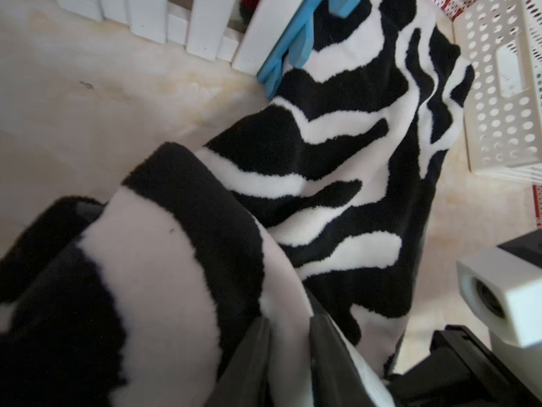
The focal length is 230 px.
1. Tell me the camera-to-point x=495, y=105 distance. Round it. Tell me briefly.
Estimated at 28 cm.
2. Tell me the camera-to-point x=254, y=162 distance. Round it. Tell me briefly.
Estimated at 14 cm.
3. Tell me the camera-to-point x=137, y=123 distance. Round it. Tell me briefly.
Estimated at 14 cm.
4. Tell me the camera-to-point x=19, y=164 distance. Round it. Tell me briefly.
Estimated at 12 cm.
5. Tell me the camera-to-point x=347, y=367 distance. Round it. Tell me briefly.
Estimated at 7 cm.
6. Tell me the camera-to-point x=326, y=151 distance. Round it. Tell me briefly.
Estimated at 18 cm.
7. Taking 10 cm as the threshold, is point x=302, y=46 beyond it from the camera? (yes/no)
yes
